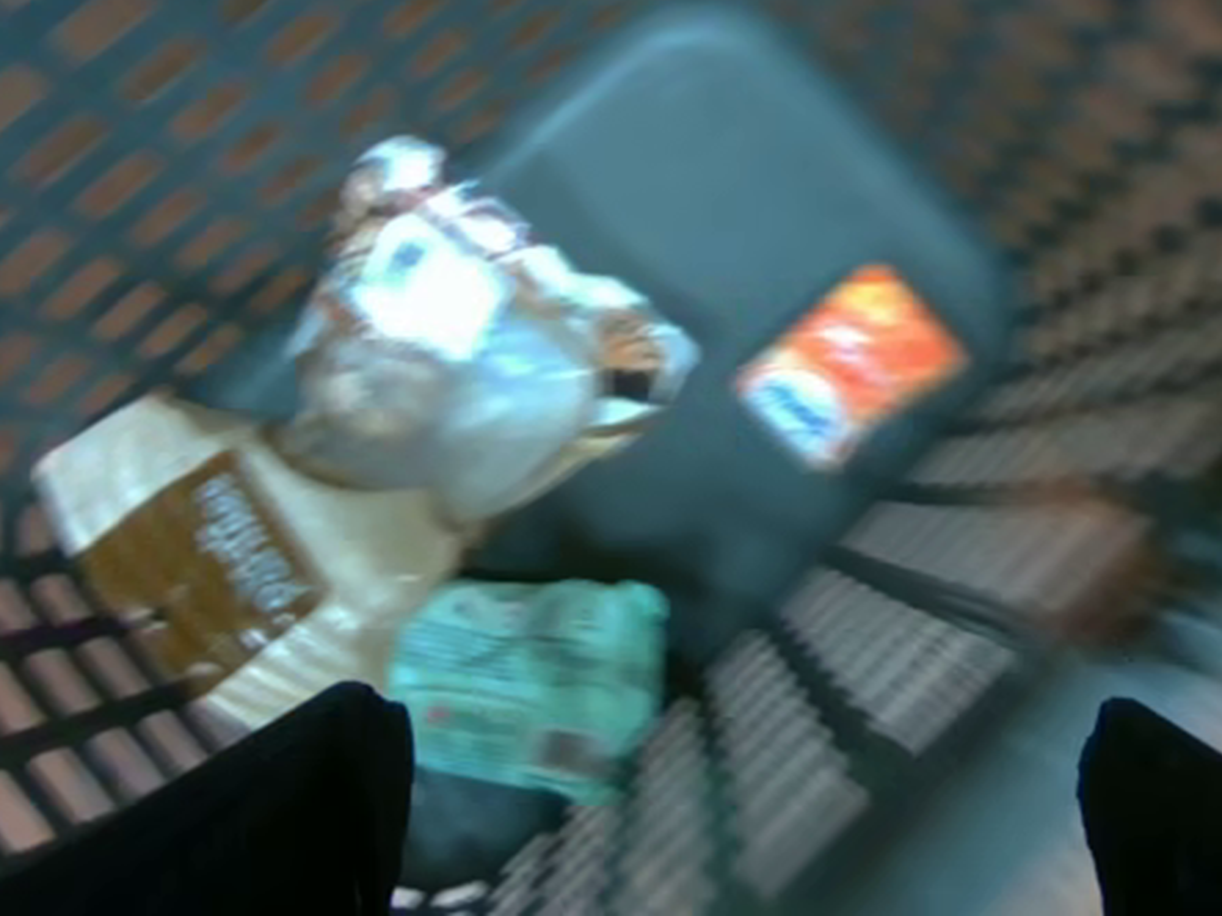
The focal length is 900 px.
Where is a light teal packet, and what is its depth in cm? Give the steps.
Pixel: (525, 671)
Edges: (389, 677), (659, 695)
Span in the image = sqrt((659 - 389)**2 + (695 - 677)**2) = 271 px
Physical span ~ 10.3 cm
Distance from the camera = focal length * physical span / span in the image = 900 * 10.3 / 271 = 34.2 cm
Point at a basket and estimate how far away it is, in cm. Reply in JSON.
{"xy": [1182, 142], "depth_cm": 26.0}
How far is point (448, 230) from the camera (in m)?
0.335
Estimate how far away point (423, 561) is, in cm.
32.2
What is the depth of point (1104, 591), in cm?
15.0
